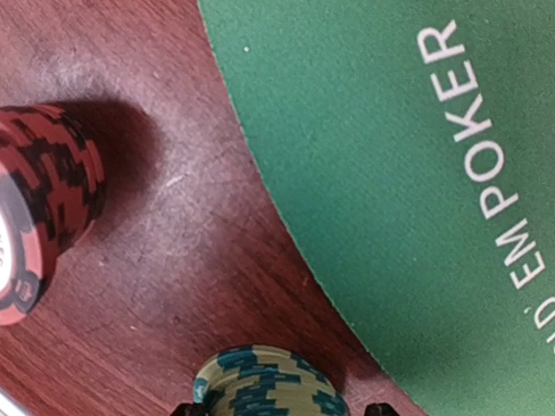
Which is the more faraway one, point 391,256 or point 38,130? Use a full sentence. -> Depth comparison of point 391,256 and point 38,130: the farther is point 391,256.
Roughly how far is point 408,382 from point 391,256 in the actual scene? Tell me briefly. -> Taking depth into account, point 408,382 and point 391,256 are 4.2cm apart.
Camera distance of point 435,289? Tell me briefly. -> Point 435,289 has a depth from the camera of 9.0cm.
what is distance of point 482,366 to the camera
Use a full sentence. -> Relative to the camera, point 482,366 sits at a depth of 9.7cm.
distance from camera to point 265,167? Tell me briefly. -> The range from the camera to point 265,167 is 8.3cm.
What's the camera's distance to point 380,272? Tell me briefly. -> The picture puts point 380,272 at a depth of 8.9cm.
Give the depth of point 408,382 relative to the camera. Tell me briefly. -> Point 408,382 is at a depth of 9.9cm.
